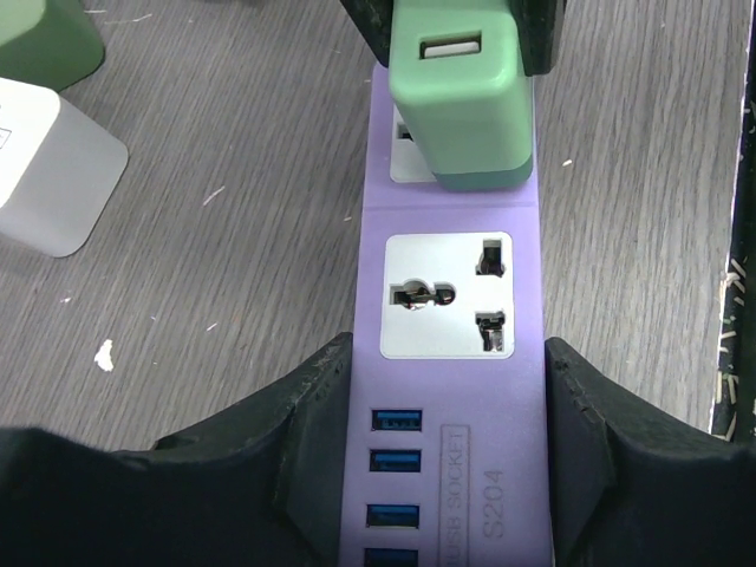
In this image, the farther of the white adapter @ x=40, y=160 and the green plug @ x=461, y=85 from the gripper's fingertips is the white adapter.
Horizontal move in the image needed to bring the white adapter to the purple socket strip: right.
The vertical direction in the picture that takes the green plug to the purple socket strip is down.
